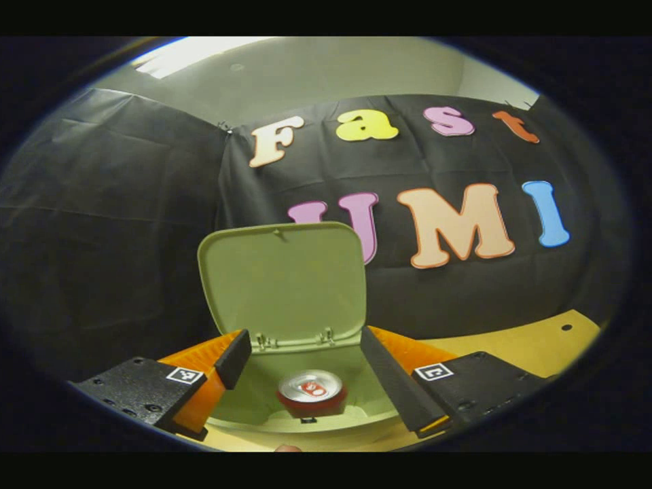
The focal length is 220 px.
What distance is the surface at column 203, row 302 from the camera at? Answer: 688 mm
Please verify whether the lens is less than 360 mm from the surface at column 421, row 247. True or false? Answer: false
Determine whether the surface at column 465, row 172 is located at a distance greater than 1000 mm from the camera. True or false? Answer: false
Out of the surface at column 475, row 172 and the surface at column 229, row 377, which one is the farther away? Answer: the surface at column 475, row 172
Find the distance between the surface at column 355, row 225 and the camera. Answer: 657 mm
At what distance from the camera does the surface at column 294, row 221 appear? Answer: 730 mm
how far the surface at column 229, row 377 from the surface at column 355, row 225 Answer: 606 mm
